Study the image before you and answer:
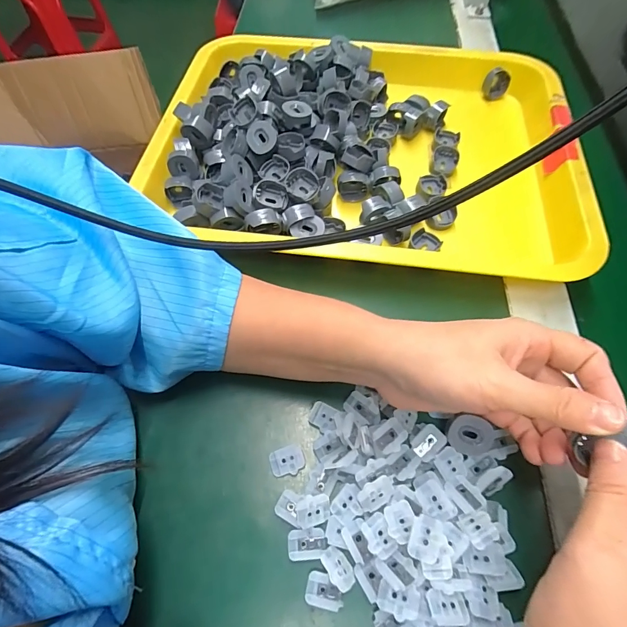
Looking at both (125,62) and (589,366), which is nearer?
(589,366)

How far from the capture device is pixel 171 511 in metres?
0.232

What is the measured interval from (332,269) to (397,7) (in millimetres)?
477

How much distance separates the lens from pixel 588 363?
19.6 centimetres

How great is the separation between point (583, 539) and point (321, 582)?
0.437ft

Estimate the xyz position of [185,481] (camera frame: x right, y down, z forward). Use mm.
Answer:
(-82, 107, 242)

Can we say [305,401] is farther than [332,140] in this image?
No

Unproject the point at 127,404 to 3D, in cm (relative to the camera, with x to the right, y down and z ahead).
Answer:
(-11.8, 5.8, 24.1)

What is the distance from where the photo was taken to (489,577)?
20.3 centimetres

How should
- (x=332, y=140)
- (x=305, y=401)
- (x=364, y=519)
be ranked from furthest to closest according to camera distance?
(x=332, y=140)
(x=305, y=401)
(x=364, y=519)

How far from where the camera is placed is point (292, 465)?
0.239 metres

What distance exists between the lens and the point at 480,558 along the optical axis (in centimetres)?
20.6

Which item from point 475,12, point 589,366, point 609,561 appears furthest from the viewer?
point 475,12

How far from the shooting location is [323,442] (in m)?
0.245

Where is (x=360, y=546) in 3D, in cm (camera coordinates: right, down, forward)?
(2.6, 13.1, 21.3)

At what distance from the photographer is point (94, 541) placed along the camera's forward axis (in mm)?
162

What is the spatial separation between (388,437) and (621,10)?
1.980 meters

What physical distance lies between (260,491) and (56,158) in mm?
248

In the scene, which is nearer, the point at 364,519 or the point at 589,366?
the point at 589,366

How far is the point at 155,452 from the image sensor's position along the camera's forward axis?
0.815 feet

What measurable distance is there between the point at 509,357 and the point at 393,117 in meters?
0.294

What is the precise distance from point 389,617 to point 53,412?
20.1cm

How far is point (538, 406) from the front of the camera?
17.6 centimetres
